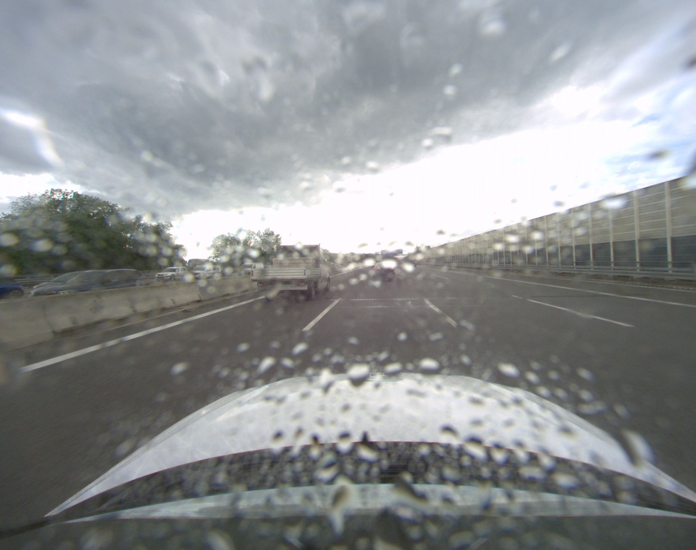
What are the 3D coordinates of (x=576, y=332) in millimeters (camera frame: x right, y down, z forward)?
(4622, 1138, 5730)

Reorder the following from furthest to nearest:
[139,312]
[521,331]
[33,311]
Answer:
[139,312] → [33,311] → [521,331]

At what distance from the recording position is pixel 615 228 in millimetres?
18624

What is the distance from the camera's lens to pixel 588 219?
21117 millimetres

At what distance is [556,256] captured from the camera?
2573cm

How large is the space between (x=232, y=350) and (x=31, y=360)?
3.22 metres

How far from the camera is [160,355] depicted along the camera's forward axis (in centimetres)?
556

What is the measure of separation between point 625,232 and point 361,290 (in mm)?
17697

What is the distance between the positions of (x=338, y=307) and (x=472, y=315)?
4313mm

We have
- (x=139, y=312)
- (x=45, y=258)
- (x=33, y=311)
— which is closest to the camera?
(x=33, y=311)

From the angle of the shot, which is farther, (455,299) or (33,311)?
(455,299)

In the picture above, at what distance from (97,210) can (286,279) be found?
7621 centimetres

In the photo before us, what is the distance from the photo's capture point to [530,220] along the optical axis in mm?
29828

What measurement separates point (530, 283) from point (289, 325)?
1544 centimetres

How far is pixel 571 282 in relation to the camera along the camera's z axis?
16687mm

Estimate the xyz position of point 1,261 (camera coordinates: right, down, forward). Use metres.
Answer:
(-64.42, -2.74, 62.05)

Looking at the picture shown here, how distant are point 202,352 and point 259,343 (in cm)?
96

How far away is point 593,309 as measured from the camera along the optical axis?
318 inches

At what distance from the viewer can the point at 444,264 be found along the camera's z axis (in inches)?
2771

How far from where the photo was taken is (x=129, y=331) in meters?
7.27

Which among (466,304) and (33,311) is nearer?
(33,311)

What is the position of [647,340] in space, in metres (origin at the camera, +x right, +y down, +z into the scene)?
(5.40, 1.16, 5.03)

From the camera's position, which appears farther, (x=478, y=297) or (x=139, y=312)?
(x=478, y=297)
